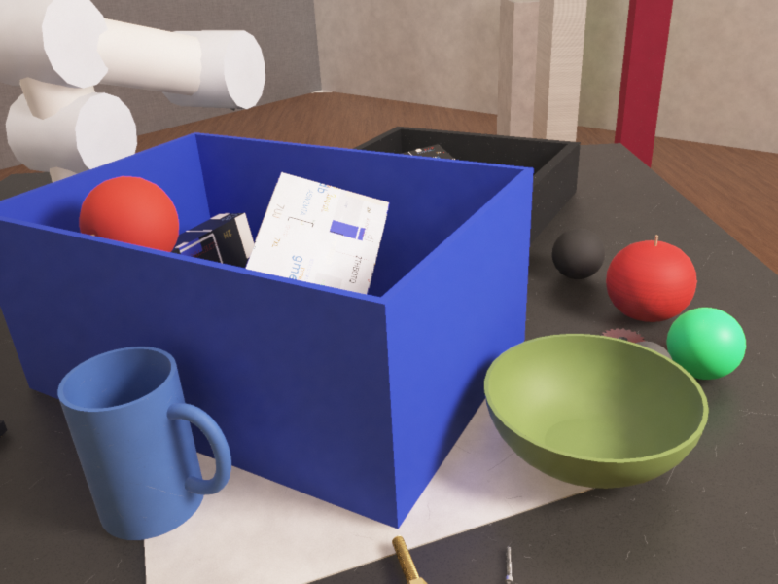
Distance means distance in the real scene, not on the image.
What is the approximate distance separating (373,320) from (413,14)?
163.78 inches

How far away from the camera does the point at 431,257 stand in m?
0.42

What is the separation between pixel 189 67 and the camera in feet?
2.85

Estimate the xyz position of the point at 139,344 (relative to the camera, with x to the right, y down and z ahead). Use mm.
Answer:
(-185, 39, 499)

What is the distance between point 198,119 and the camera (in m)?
4.26

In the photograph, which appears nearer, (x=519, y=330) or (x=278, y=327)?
(x=278, y=327)

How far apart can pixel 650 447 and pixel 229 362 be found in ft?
1.01

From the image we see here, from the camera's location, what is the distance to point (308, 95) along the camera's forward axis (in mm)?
4793

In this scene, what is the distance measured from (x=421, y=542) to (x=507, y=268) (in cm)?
23.0

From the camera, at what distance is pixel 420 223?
63.9cm

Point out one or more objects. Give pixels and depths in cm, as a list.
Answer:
- ball [706, 343]: 54.6 cm

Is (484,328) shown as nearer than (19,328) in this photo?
Yes

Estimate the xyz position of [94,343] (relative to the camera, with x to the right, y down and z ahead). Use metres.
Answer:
(-0.230, 0.040, 0.529)

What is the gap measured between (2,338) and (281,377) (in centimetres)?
42.4

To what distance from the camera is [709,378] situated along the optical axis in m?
0.56

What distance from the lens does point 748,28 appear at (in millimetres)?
2993

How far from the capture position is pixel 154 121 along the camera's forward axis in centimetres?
404.0

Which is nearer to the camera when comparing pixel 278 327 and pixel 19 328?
pixel 278 327
